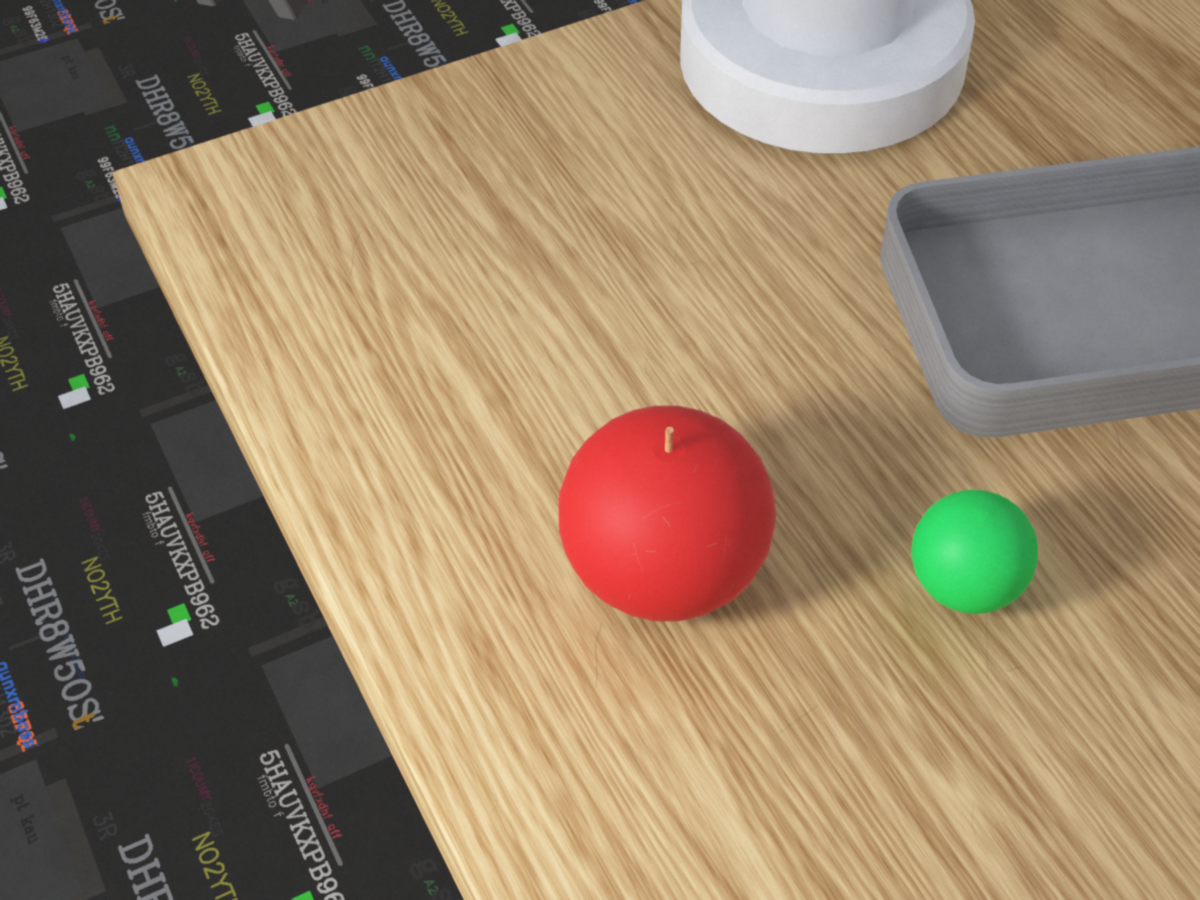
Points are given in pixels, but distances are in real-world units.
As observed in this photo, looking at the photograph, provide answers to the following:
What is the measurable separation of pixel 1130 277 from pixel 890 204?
0.10 metres

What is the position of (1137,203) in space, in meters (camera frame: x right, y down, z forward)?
(0.228, -0.105, 0.737)

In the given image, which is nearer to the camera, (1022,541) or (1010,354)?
(1022,541)

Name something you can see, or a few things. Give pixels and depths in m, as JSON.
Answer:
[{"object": "ball", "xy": [974, 551], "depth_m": 0.579}]

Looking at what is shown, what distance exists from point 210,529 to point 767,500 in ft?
4.14

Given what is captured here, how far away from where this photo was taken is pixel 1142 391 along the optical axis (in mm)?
654

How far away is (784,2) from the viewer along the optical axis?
738mm

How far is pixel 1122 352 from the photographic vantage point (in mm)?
683

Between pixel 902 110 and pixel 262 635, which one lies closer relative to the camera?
pixel 902 110

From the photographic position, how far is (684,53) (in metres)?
0.78

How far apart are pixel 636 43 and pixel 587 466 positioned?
0.31 metres

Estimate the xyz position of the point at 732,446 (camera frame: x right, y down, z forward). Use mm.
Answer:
(44, -1, 577)

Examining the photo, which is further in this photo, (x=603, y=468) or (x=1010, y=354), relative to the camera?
(x=1010, y=354)

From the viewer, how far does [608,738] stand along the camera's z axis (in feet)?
1.90

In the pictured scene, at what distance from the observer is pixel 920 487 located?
645 mm

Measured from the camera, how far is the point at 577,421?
666 millimetres

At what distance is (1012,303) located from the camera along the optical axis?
0.70 m

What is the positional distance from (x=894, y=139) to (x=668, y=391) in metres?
0.17
